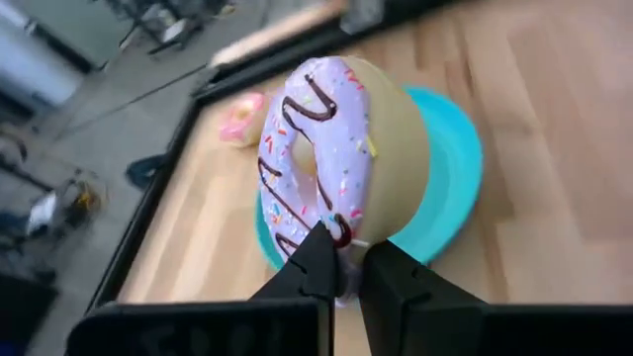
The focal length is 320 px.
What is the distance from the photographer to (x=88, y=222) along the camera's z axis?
2.371 m

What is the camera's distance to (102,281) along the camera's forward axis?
1.222 feet

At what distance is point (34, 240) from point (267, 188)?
10.633 feet

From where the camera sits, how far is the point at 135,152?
2.627 m

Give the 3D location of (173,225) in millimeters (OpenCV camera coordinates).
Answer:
(-181, 56, 396)

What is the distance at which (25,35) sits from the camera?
3.734 meters

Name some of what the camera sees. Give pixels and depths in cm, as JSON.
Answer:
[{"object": "large donut", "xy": [340, 162], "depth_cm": 8.9}]

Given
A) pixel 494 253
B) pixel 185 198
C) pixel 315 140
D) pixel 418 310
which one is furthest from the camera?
pixel 185 198

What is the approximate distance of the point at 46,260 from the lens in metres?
2.335

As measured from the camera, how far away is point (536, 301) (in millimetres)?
179

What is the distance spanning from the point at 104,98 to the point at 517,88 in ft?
15.214

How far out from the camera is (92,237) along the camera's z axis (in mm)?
2226

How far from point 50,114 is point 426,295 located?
5.815 metres

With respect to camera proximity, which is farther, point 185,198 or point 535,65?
point 185,198

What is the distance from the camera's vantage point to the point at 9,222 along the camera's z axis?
8.374 feet

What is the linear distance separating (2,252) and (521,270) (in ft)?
11.187

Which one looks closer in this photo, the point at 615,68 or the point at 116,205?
the point at 615,68

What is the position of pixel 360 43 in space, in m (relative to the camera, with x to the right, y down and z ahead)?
(0.054, -0.181, 0.420)
